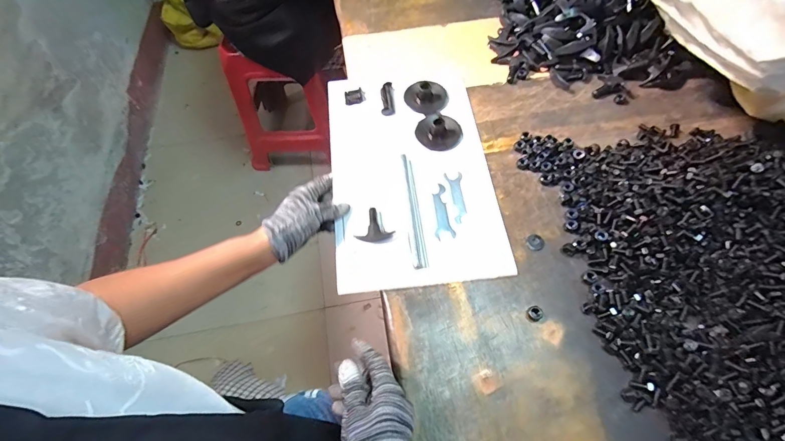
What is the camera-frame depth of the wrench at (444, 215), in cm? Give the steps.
Opposite edges: (439, 183), (452, 237)
Real size across the line of sight: about 7.6 cm
Apparent size = sqrt((452 - 439)^2 + (237 - 183)^2) = 56 px
Focal length: about 370 px
Depth = focal length * real size / apparent size = 370 * 7.6 / 56 = 50.2 cm
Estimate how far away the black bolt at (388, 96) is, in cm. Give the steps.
Opposite edges: (387, 82), (388, 116)
Real size across the line of sight: about 5.5 cm
Apparent size = sqrt((388 - 387)^2 + (116 - 82)^2) = 34 px
Depth = focal length * real size / apparent size = 370 * 5.5 / 34 = 59.9 cm
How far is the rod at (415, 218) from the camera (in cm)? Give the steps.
Opposite edges: (402, 154), (421, 269)
Real size across the line of sight: about 15.8 cm
Apparent size = sqrt((421 - 402)^2 + (269 - 154)^2) = 117 px
Depth = focal length * real size / apparent size = 370 * 15.8 / 117 = 50.0 cm
